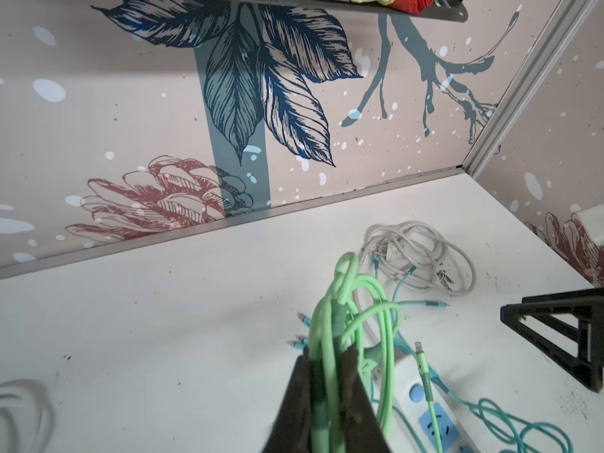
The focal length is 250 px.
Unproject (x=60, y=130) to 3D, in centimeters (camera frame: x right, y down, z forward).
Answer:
(-28.3, -10.7, 32.5)

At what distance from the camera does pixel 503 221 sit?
1.725ft

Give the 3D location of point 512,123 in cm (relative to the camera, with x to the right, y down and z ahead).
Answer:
(50.6, -23.1, 56.4)

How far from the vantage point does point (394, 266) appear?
42.0cm

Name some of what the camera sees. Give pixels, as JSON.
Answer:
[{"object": "green cable", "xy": [328, 325]}]

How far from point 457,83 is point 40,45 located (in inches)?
24.52

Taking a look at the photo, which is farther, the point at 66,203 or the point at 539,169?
the point at 539,169

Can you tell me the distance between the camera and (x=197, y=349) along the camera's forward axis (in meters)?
0.331

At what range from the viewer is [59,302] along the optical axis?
0.357 meters

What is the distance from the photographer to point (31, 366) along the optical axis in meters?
0.311

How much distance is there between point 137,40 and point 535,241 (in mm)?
738

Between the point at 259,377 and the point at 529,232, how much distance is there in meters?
0.601

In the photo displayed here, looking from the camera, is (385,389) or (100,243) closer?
(385,389)

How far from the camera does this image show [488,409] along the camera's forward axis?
11.88 inches

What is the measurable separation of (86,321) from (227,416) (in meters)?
0.211

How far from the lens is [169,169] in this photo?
404 mm

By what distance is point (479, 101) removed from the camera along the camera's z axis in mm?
537
